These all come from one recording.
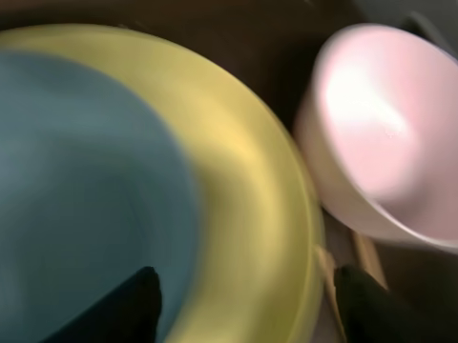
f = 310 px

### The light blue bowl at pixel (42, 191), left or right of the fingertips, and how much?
8.7 cm to the left or so.

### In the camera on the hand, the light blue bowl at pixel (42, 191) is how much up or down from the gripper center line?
It's 0.6 cm up.

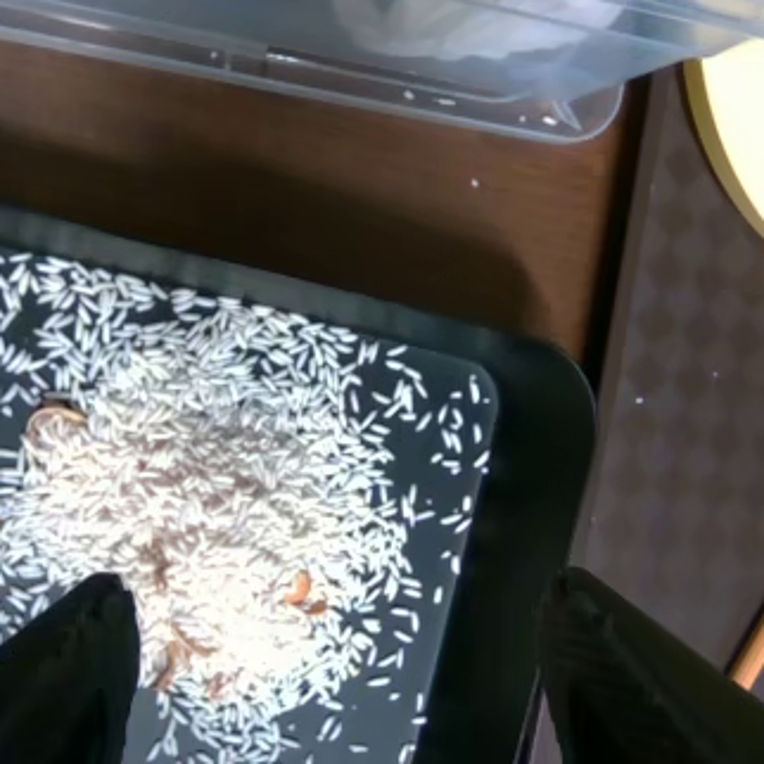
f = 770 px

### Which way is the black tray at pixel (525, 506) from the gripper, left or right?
Looks like right.

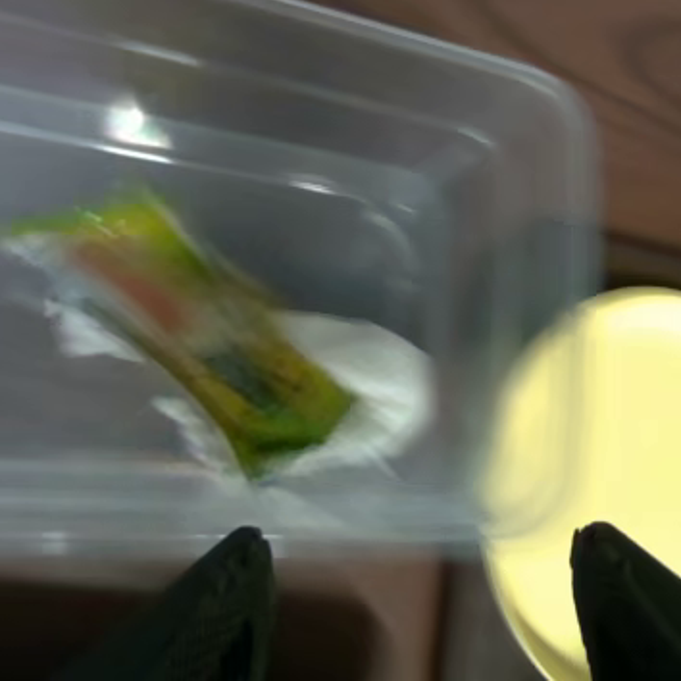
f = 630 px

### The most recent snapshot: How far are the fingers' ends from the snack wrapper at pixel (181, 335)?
The fingertips are 12.8 cm from the snack wrapper at pixel (181, 335).

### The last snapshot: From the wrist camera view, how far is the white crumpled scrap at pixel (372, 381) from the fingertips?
My estimate: 12.3 cm.

